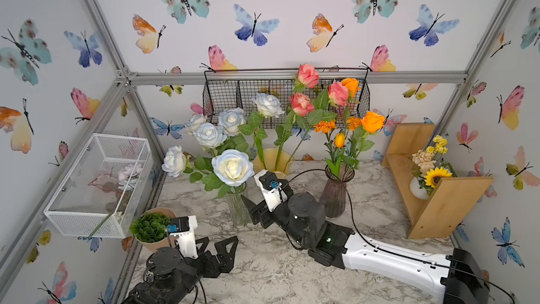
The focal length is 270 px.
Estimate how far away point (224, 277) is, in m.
0.899
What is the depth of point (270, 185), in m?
0.577
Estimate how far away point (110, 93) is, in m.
0.887
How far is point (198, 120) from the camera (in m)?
0.776
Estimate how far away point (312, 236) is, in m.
0.548
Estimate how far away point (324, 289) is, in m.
0.874
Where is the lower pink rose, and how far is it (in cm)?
(338, 92), 78.1 cm
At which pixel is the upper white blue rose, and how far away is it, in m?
(175, 163), 0.718 m
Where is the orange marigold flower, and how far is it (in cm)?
(324, 127), 84.8 cm
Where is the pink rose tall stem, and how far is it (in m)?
(308, 74), 0.810 m
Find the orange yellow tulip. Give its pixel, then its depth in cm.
(340, 140), 86.1 cm
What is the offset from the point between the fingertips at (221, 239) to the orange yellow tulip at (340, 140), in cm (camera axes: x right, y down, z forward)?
33.4, -27.5, 18.3
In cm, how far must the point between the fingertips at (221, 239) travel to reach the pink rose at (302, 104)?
45.1
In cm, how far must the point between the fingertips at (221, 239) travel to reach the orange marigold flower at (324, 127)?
45.3
